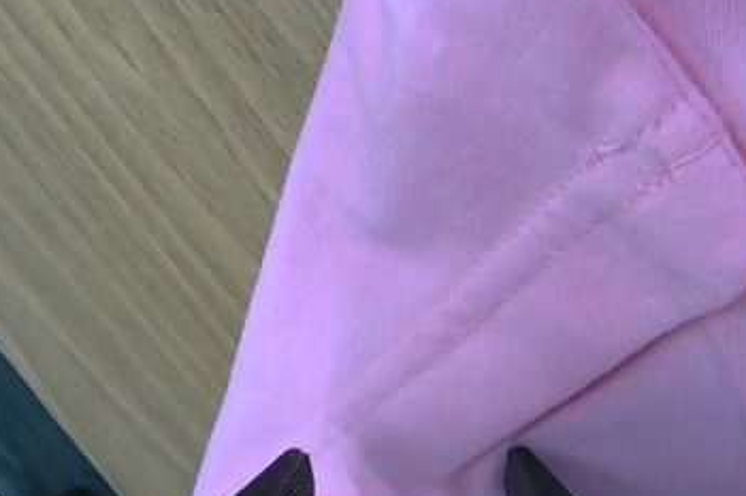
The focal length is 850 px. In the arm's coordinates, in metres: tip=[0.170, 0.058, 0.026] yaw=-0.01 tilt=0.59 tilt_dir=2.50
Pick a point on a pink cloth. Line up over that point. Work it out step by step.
Pink cloth: pixel (700, 188)
Going straight down, the gripper lands at: (431, 441)
Offset right in the image ≈ 0.041 m
Offset up in the image ≈ 0.055 m
Image right, in the arm's axes = (cos(yaw), sin(yaw)) = (cos(-0.01), sin(-0.01)) = (1.000, -0.010)
Image up, in the arm's axes = (-sin(yaw), cos(yaw)) = (0.010, 1.000)
Move = offset right * image right + offset up * image up = 0.041 * (1.000, -0.010) + 0.055 * (0.010, 1.000) = (0.042, 0.055) m
Goal = tip + move = (0.170, 0.058) + (0.042, 0.055) = (0.212, 0.113) m
Distance to move = sqrt(0.042^2 + 0.055^2) = 0.069 m
Lined up already (within 0.02 m)? 0.069 >= 0.02, so no
